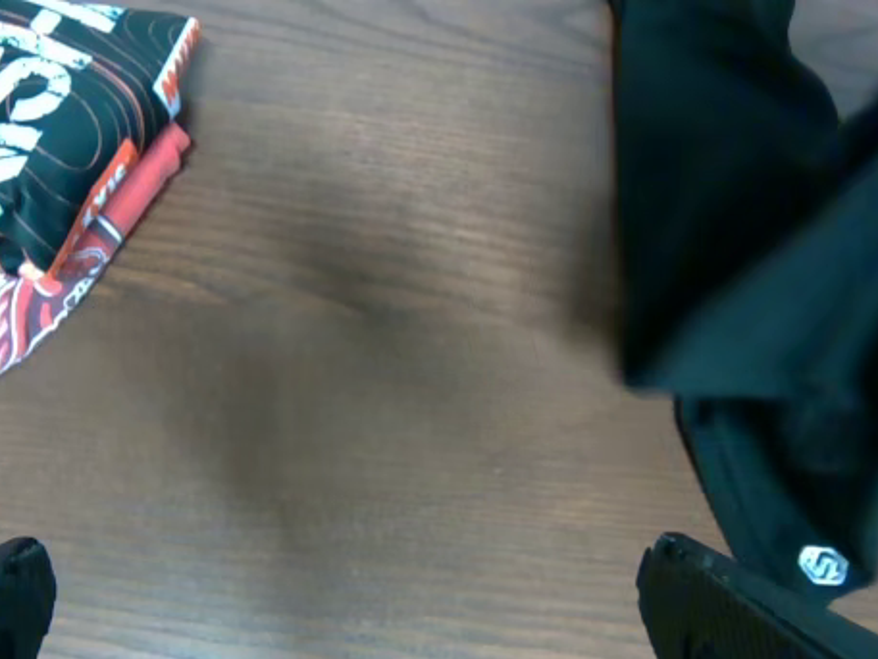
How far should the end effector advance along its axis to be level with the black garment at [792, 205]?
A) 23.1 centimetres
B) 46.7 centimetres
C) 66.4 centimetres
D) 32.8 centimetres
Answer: D) 32.8 centimetres
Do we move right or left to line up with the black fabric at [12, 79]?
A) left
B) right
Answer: A) left
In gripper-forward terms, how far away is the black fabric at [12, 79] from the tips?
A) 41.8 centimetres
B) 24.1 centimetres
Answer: B) 24.1 centimetres
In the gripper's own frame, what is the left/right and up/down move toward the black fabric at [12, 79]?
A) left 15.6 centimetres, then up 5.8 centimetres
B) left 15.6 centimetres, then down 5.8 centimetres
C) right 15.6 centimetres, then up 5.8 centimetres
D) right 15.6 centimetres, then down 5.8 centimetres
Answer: A) left 15.6 centimetres, then up 5.8 centimetres
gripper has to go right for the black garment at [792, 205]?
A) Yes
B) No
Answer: A) Yes
